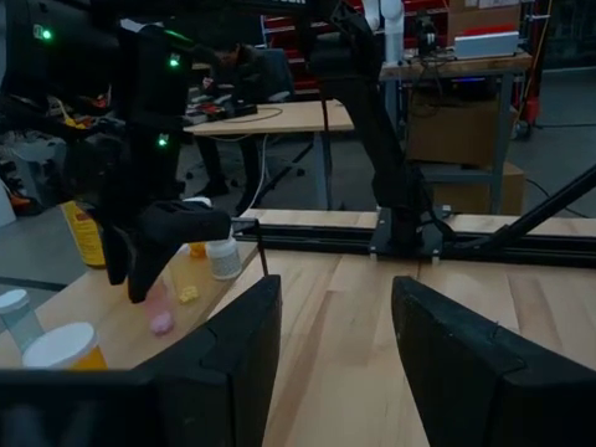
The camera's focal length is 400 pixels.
closer to viewer the surface at [549, 148] vs the surface at [564, 265]:
the surface at [564, 265]
depth to the surface at [66, 333]:
29 cm
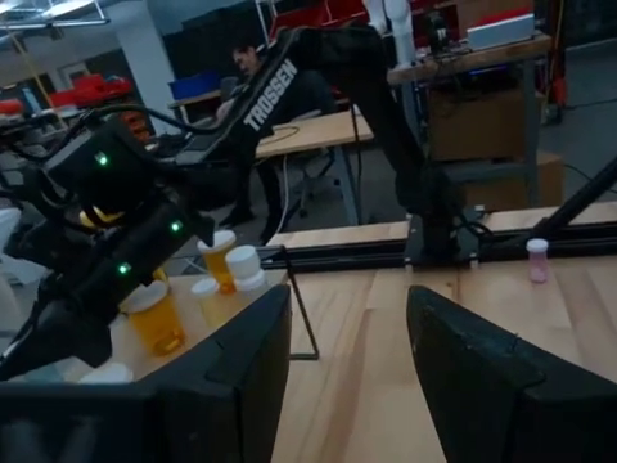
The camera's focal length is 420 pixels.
closer to viewer the surface at [165, 28] vs the surface at [67, 98]:
the surface at [67, 98]
depth to the surface at [143, 36]:
515 cm
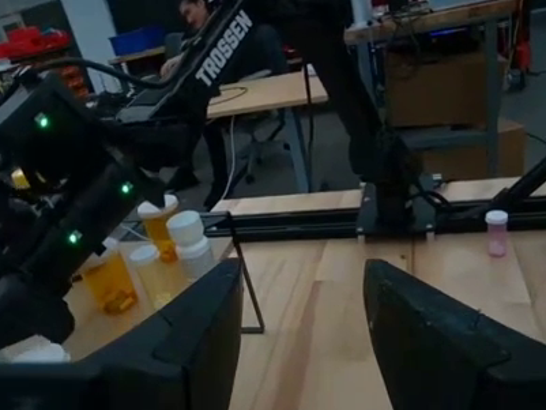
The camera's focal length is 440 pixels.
closer to viewer the surface at [259, 151] vs the surface at [360, 284]:
the surface at [360, 284]
depth to the surface at [379, 76]:
260 cm
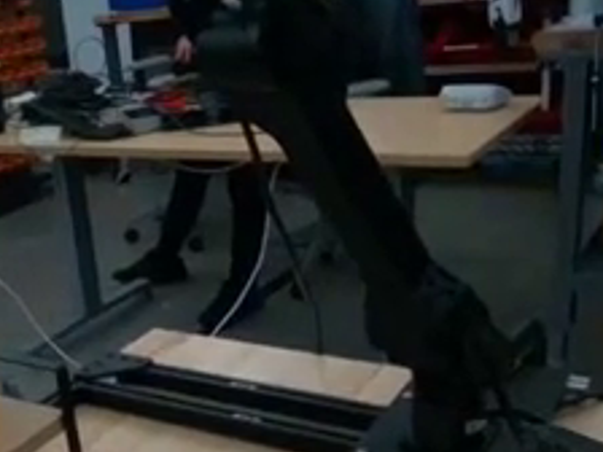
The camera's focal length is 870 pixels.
closer to viewer the surface at [475, 122] vs the surface at [144, 278]:
the surface at [475, 122]
depth to the surface at [445, 195]:
463 cm
